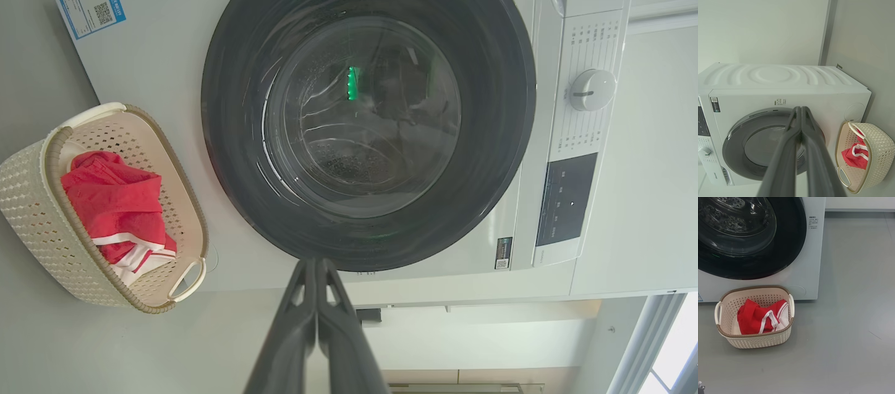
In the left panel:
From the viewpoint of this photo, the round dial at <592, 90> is 0.413 m away.
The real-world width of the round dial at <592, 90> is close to 0.062 m.
